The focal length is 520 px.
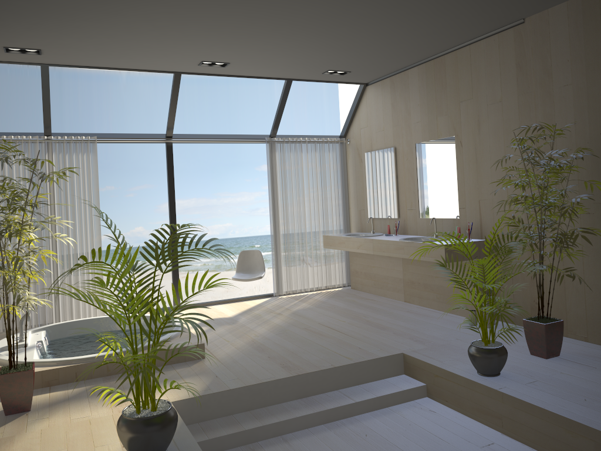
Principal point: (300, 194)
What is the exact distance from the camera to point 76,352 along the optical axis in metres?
4.58

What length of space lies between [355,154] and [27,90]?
1157 centimetres

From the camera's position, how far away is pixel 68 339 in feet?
16.7

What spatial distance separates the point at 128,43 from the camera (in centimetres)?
471

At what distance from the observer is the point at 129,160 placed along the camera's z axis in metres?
16.0

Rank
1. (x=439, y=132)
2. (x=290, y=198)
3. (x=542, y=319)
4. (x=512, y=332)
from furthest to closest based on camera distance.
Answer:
(x=290, y=198) → (x=439, y=132) → (x=512, y=332) → (x=542, y=319)

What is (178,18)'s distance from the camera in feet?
13.6

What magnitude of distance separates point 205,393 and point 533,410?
80.4 inches

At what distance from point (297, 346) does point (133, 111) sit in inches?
524

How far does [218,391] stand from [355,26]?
317 centimetres

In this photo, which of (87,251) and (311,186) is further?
(311,186)

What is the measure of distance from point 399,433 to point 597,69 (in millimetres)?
3070

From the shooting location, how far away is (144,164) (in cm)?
1619

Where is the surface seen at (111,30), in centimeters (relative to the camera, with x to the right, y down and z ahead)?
(-158, -137, 435)

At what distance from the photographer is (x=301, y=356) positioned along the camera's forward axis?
165 inches

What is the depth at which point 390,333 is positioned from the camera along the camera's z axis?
4.73 m

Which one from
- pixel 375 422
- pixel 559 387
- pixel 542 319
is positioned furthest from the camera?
pixel 542 319

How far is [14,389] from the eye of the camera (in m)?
3.26

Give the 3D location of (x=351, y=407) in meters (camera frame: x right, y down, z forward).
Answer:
(0.35, 1.48, 3.61)

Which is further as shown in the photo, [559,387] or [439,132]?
[439,132]

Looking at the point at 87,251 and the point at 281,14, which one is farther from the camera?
the point at 87,251

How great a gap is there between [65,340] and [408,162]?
4131 mm

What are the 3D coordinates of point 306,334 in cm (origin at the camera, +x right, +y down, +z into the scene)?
(6, 131, 487)
